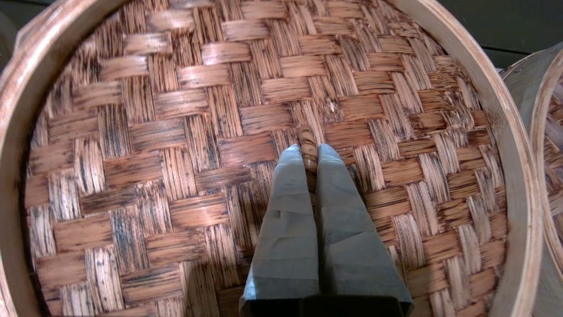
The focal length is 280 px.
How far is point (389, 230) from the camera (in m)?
0.15
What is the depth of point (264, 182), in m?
0.14
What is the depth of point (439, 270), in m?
0.15
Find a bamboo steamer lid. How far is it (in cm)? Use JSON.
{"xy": [186, 89], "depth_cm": 14.3}
